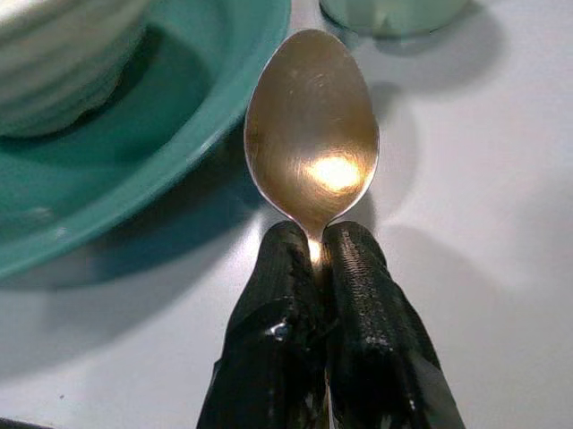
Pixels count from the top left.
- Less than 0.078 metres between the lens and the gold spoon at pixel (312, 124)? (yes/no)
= No.
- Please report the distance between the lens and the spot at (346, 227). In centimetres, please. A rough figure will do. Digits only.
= 10
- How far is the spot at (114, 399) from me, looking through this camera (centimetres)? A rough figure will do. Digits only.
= 10
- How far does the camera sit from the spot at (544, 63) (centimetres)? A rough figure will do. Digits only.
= 15
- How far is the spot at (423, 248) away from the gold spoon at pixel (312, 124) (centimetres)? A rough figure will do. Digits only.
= 5
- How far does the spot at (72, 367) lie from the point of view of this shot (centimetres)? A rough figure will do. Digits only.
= 11
